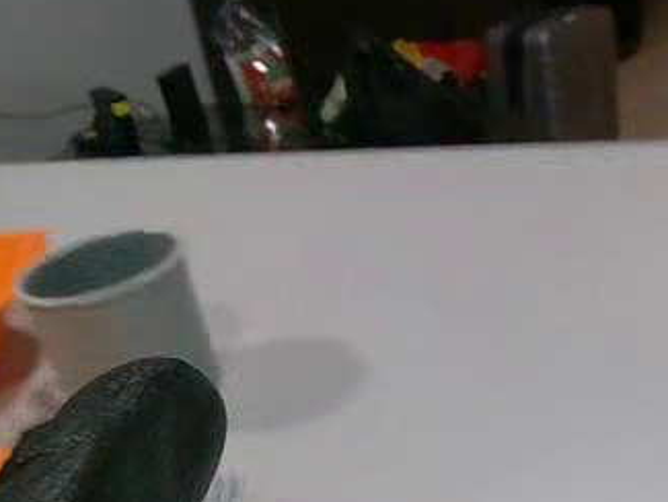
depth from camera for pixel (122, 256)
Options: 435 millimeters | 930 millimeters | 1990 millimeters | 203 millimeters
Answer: 435 millimeters
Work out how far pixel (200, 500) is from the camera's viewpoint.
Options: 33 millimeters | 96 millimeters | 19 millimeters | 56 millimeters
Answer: 96 millimeters
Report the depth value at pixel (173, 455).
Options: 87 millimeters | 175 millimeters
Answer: 87 millimeters
